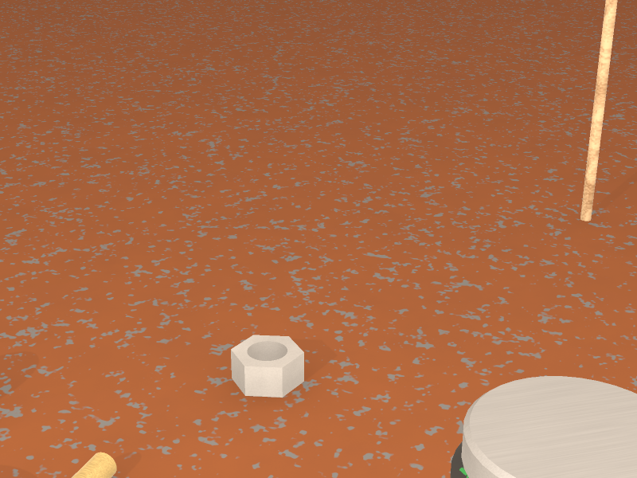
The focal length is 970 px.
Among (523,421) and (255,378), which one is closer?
(523,421)

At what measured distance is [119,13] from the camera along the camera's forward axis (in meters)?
1.789

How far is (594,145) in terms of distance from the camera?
812 mm

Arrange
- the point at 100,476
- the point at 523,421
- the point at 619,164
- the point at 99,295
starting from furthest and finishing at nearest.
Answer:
the point at 619,164 > the point at 99,295 > the point at 100,476 > the point at 523,421

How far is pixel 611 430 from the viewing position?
334 mm

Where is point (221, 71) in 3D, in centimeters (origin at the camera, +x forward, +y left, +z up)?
(136.1, 13.6, 23.5)

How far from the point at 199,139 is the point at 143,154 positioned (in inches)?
2.96

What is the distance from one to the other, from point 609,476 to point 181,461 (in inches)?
10.49

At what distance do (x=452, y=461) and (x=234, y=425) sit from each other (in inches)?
8.67

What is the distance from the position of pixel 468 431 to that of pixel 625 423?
0.056 meters

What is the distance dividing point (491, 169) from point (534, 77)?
416 mm

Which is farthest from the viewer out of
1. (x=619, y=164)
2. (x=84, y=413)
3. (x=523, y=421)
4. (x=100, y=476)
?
(x=619, y=164)

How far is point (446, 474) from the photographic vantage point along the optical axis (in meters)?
0.505

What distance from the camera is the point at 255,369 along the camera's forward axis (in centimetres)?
56.7

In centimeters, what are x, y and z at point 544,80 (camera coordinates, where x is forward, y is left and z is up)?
(132.1, -30.8, 21.7)

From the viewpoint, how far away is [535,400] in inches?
13.84

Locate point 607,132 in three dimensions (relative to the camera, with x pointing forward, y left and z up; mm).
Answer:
(1088, -325, 119)

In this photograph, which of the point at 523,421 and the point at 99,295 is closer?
the point at 523,421

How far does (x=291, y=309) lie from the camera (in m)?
0.680

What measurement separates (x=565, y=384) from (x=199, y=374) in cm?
29.0

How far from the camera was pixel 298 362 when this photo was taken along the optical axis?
580 millimetres

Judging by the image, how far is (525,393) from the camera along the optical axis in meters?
0.356
